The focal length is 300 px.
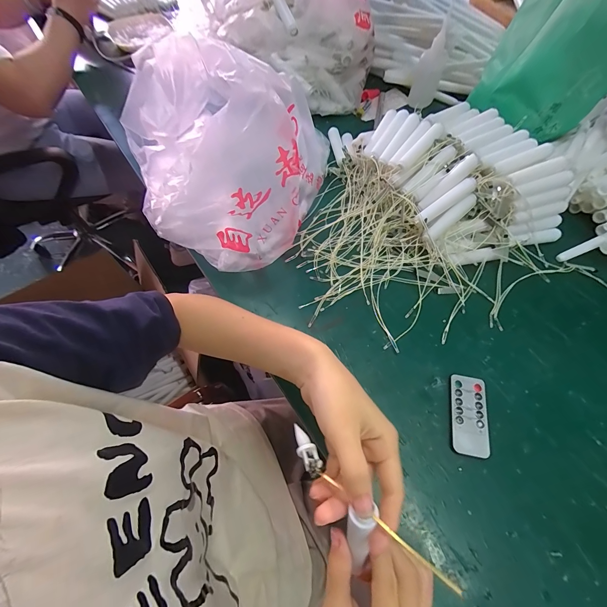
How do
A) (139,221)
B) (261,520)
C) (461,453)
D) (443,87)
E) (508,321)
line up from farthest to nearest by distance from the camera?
(139,221)
(443,87)
(261,520)
(508,321)
(461,453)

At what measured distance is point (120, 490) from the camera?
0.730 ft

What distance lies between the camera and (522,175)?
40.9 centimetres

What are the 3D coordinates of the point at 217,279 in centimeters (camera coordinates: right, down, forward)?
(-12.6, -3.5, 44.3)

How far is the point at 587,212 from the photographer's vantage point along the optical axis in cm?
46.6

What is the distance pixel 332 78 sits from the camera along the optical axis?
56.5 centimetres

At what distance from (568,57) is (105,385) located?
2.325ft

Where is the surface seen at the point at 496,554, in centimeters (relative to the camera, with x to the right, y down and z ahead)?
(18.1, 23.6, 28.4)

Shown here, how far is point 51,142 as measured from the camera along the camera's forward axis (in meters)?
0.889

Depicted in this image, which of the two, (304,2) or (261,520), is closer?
(261,520)

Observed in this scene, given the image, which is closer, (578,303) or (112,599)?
(112,599)

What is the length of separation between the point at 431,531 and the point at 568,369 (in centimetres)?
25.4

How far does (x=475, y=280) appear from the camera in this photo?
0.419 m

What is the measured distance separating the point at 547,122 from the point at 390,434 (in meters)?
0.575

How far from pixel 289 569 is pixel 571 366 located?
47.9cm

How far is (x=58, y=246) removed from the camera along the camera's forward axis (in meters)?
1.467

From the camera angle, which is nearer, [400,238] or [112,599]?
[112,599]

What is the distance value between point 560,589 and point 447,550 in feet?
0.335

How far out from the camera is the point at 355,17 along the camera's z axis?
0.506 m

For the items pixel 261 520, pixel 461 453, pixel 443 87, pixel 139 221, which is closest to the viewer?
pixel 461 453

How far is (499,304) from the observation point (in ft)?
1.331

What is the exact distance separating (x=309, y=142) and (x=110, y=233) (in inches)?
49.96

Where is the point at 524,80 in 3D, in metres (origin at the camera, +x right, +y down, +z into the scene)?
(0.343, -0.345, 0.468)
